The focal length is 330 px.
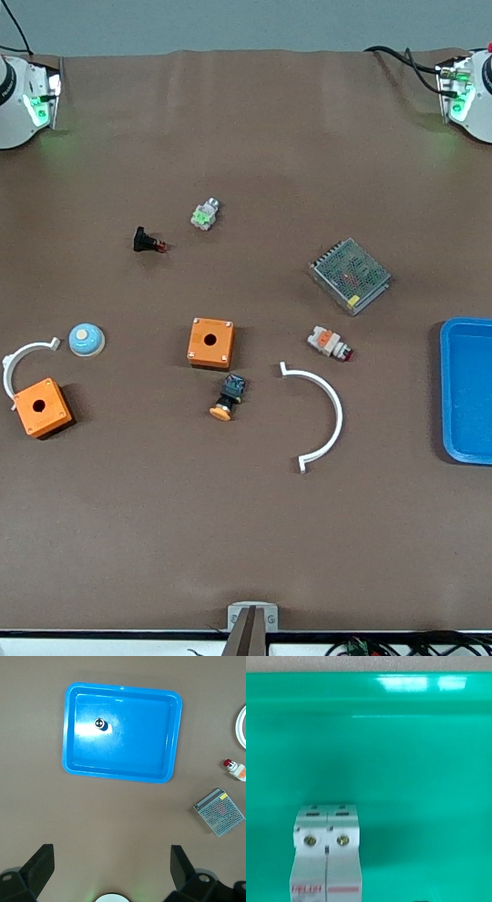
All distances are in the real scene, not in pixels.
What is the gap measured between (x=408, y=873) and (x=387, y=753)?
0.088 metres

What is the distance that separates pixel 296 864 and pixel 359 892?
3.6 centimetres

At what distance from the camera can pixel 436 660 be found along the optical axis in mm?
195

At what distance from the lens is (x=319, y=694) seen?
0.555 feet

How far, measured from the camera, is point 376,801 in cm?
21.6

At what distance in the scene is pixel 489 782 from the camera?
21.9 centimetres

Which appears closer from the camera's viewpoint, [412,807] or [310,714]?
[310,714]

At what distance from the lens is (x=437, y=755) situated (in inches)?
8.30

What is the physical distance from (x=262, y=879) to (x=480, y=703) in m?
0.181

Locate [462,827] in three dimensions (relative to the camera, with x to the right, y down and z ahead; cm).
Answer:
(6.4, 3.3, 22.6)

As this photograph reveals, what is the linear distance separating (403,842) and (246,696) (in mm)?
136

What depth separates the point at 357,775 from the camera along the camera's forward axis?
0.210m

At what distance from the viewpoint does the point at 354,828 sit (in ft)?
0.583

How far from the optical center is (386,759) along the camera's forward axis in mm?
209

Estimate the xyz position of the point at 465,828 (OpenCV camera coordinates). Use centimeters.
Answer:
(6.6, 3.4, 22.7)

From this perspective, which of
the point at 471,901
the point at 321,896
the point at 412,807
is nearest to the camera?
the point at 321,896

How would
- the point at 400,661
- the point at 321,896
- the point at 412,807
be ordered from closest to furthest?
the point at 321,896, the point at 400,661, the point at 412,807

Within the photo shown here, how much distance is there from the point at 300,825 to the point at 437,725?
0.102 metres

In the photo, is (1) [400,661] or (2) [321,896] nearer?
(2) [321,896]

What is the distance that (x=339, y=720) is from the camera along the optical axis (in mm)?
199

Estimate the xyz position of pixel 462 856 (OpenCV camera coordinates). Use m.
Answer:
(0.066, 0.055, 0.233)

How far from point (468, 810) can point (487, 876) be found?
5.6cm

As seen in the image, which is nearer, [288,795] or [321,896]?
[321,896]
